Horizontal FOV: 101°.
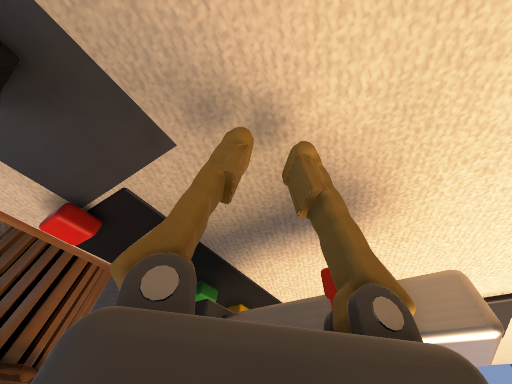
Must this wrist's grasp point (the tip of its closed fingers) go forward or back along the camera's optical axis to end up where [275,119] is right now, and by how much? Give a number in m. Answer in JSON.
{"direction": "forward", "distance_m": 0.025}

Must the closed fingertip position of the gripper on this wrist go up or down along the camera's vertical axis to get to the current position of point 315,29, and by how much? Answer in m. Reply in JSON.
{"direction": "up", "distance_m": 0.071}

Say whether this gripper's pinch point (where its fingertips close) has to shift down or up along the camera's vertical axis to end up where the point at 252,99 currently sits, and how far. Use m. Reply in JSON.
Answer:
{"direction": "up", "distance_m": 0.042}

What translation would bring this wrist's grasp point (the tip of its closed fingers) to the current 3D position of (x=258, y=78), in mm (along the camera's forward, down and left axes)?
(7, -52, 6)

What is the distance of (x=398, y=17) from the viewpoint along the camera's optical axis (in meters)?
0.117

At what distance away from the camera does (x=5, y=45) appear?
0.130 meters

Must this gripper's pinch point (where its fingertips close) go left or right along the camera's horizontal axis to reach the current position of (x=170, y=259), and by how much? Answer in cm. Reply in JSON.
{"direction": "left", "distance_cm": 3.2}

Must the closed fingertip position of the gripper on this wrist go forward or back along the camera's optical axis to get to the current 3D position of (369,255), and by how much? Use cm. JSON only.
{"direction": "back", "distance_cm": 5.4}

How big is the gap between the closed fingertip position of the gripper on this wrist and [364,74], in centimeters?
8.1

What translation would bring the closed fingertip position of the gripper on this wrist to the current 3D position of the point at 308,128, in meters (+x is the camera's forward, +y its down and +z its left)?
(0.029, -0.026, -0.032)

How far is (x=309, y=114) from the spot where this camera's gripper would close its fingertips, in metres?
0.051

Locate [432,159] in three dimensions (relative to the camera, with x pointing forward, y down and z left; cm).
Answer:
(17.8, -2.7, -14.7)

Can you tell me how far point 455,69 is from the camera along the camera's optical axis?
0.437 feet

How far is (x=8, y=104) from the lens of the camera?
0.519 ft

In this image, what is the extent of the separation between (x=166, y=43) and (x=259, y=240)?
0.210m

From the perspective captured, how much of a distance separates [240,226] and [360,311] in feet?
0.631

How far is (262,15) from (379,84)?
3.37 inches

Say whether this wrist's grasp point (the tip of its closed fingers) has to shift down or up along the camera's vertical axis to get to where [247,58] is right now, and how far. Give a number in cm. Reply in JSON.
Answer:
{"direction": "up", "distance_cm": 6.1}

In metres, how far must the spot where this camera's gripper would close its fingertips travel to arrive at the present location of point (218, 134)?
0.056

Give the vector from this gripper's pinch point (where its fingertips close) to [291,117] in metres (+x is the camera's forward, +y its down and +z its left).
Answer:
(0.024, -0.032, -0.018)
